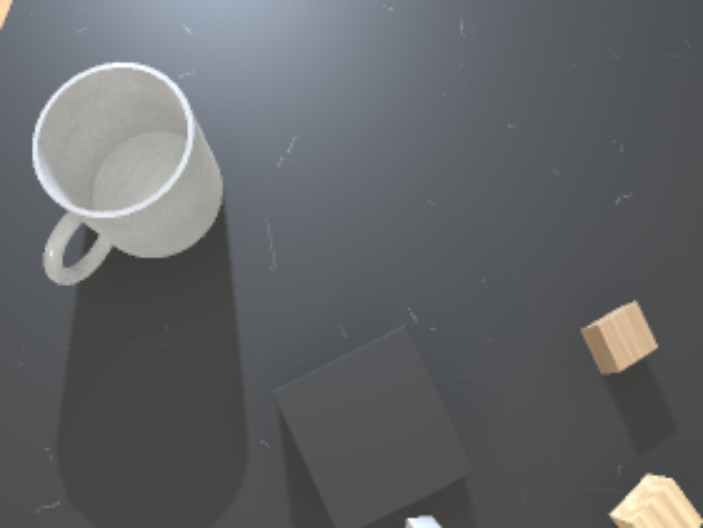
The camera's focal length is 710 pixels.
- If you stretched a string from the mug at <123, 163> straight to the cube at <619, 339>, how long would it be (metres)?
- 0.321m
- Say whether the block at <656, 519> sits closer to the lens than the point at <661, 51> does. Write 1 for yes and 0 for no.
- 1
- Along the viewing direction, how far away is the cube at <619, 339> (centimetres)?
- 39.8cm
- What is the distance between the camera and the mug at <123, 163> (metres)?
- 0.436m
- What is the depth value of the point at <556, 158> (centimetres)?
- 45.0cm
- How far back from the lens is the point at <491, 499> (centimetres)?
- 40.6cm
